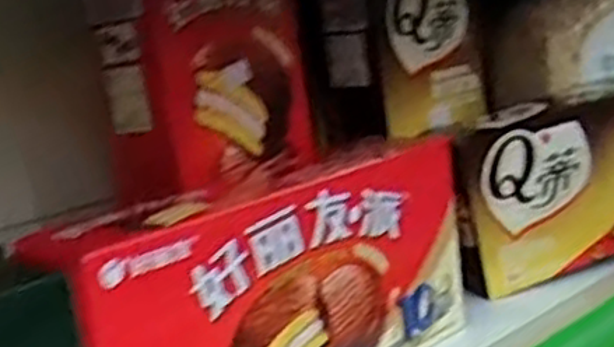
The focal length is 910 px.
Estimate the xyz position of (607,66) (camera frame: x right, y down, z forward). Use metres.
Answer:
(0.228, -0.081, 0.681)

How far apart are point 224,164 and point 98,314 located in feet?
0.527

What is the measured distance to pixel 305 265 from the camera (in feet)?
1.432

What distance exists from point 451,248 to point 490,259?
2.64 inches

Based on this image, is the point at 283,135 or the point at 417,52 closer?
the point at 283,135

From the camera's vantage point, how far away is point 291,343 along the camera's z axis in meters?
0.434

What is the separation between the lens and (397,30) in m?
0.603

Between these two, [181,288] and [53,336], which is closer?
[53,336]

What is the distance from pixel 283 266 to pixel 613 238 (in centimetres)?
29.6

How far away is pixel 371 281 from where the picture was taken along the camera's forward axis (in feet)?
1.551

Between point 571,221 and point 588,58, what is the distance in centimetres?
14.2

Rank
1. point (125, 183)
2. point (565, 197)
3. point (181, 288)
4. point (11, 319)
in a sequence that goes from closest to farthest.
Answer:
point (11, 319)
point (181, 288)
point (125, 183)
point (565, 197)

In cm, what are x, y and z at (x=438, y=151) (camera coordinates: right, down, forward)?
(7.6, -1.2, 52.1)

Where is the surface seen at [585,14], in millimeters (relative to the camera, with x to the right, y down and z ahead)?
(205, -117, 663)

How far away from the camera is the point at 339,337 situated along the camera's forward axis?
18.08 inches

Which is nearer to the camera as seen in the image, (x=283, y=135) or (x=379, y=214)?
(x=379, y=214)

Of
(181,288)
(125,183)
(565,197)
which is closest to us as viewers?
(181,288)

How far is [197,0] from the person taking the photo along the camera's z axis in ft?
1.623

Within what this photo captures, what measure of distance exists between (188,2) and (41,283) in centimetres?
19.6

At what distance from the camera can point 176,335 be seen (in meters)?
0.391

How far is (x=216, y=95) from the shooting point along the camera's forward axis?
50.7 centimetres

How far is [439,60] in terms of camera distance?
2.060ft

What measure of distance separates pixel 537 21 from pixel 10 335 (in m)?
0.477
